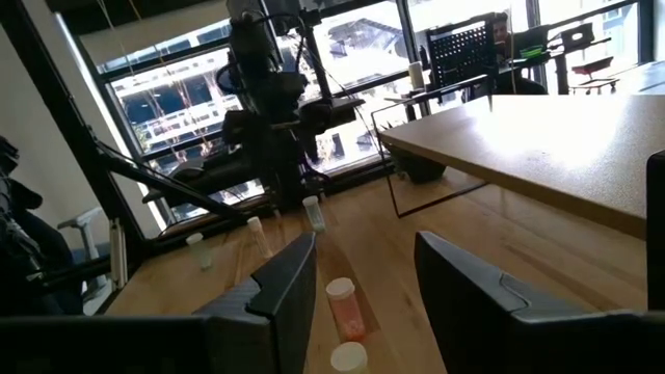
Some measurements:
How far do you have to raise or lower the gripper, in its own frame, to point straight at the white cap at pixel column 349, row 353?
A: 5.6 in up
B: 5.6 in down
B
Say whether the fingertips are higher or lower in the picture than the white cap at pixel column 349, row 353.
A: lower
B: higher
B
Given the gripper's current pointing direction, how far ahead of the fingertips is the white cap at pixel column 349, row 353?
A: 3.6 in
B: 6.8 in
A
